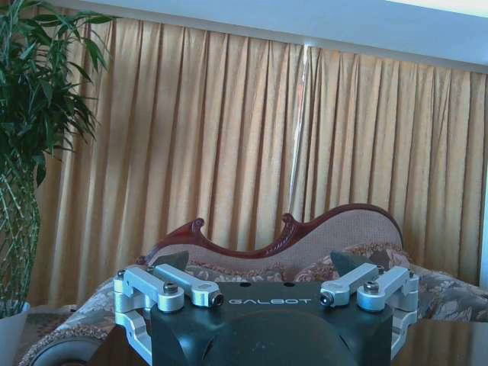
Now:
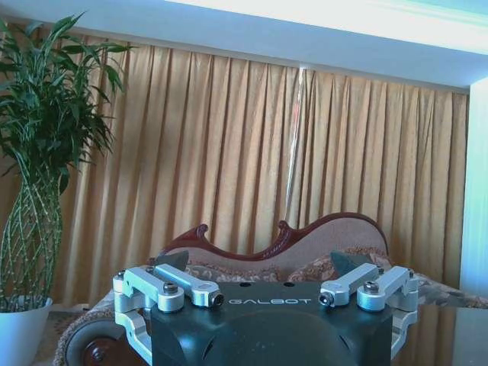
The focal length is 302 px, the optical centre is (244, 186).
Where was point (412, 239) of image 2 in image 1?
[426, 232]
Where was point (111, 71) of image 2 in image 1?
[93, 46]
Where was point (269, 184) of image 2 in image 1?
[271, 173]
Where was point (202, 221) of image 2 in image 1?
[198, 215]
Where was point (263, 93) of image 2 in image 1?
[264, 73]
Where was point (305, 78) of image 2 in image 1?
[310, 57]
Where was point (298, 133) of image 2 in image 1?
[303, 117]
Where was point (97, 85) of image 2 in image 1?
[80, 64]
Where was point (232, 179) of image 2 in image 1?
[231, 168]
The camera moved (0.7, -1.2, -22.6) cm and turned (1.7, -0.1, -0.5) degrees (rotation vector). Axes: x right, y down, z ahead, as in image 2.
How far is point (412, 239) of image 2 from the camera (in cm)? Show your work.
Same point in image 1: (426, 232)
Lens distortion: small
Without the rotation = (426, 232) rotated by (-1.7, 0.1, 0.5) degrees = (427, 243)
Shift in x = 427 - 412 = 15 px
Pixels from centre = 427 - 244 = 183 px
Depth = (focal length × move right - pixels from centre × move ahead) / shift = (302 × 0.7 - 183 × (-22.6)) / 15 = (211.4 - (-4135.8)) / 15 = 4347.2 / 15 = 289.8 cm
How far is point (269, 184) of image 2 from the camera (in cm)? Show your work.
Same point in image 1: (271, 173)
Lens distortion: small
Without the rotation = (271, 173) rotated by (-1.7, 0.1, 0.5) degrees = (272, 182)
Shift in x = 272 - 269 = 3 px, too small to triangulate
Depth ≈ 267.5 cm
